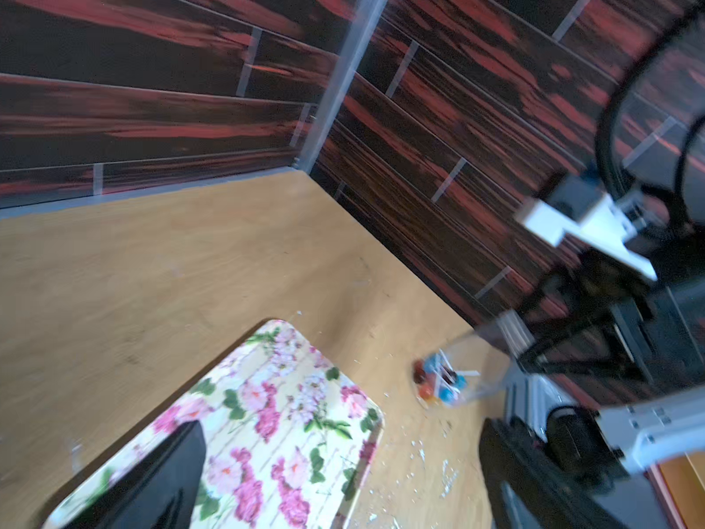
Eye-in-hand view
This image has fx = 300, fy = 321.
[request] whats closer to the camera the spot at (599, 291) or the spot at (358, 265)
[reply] The spot at (599, 291)
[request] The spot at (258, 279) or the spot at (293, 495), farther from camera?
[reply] The spot at (258, 279)
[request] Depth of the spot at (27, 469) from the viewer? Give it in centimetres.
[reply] 22.1 centimeters
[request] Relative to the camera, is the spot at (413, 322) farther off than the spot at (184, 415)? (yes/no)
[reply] Yes
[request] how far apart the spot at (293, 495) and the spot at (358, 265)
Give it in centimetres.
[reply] 42.9 centimeters
